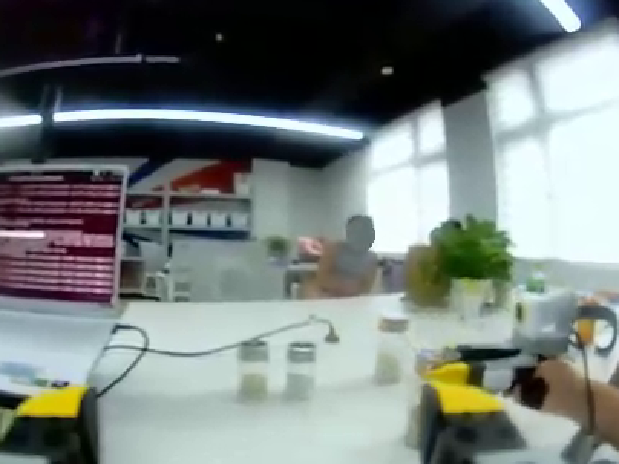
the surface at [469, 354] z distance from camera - 0.337 metres
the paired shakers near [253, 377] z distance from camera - 0.445 metres
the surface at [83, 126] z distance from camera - 3.960 metres
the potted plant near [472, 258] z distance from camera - 1.073 metres
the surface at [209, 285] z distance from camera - 1.639 metres
